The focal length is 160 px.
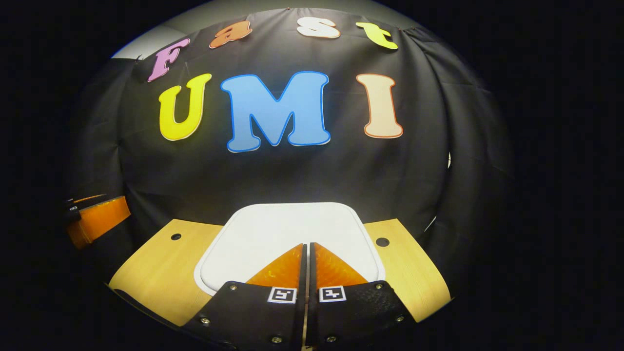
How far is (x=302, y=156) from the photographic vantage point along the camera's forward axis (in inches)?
19.36

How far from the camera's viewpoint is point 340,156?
513 mm

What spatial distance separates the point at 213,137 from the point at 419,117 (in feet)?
2.578

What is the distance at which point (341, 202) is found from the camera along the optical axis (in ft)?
1.878

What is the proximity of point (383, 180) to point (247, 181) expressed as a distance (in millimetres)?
498

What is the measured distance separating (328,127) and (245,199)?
1.301 ft

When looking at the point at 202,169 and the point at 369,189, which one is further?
the point at 369,189

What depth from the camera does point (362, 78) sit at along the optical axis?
1.416 ft

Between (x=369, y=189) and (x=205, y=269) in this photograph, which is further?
(x=369, y=189)

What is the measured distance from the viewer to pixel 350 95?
449 mm

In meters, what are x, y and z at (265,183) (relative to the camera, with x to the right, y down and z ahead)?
(-0.147, 0.015, 0.504)

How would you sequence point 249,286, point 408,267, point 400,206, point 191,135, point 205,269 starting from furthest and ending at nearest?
1. point 400,206
2. point 191,135
3. point 408,267
4. point 205,269
5. point 249,286

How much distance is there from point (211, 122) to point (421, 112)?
0.804 meters

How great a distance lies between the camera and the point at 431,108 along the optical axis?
0.461 meters

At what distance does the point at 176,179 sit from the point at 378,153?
2.589ft

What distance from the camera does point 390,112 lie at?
1.573 feet

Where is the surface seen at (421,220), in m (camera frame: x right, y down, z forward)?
(0.569, 0.237, 0.628)

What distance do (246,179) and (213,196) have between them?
0.544ft

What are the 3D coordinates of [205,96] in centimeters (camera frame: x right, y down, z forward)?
(-35.9, -32.3, 37.4)

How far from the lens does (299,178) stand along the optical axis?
0.515 m

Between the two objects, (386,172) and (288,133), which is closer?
(288,133)

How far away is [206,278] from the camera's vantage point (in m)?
0.100

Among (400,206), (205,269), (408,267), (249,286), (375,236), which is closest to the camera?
(249,286)
